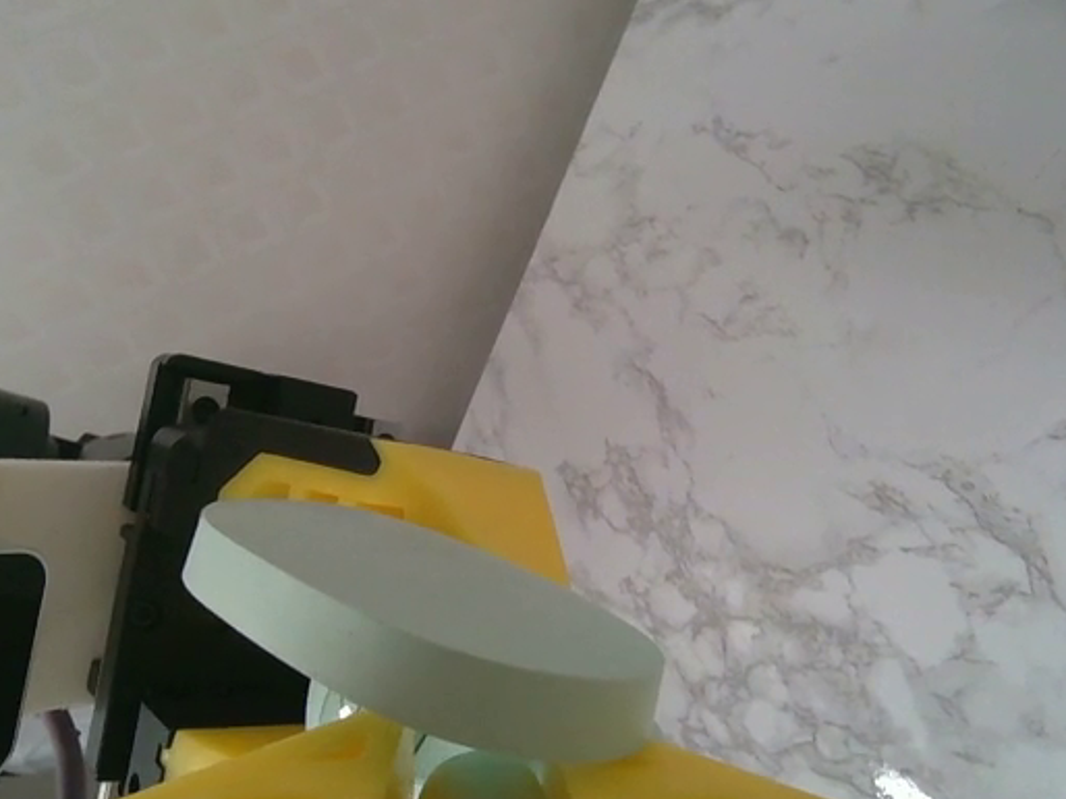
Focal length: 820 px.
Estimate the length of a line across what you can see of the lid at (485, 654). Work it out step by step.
Physical size ≈ 5.1 cm
Edges: (195, 538), (651, 720)
Size in the image = √((651 − 195)² + (720 − 538)²) = 491 px
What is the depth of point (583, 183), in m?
0.68
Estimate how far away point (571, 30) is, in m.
0.72
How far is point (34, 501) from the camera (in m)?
0.15
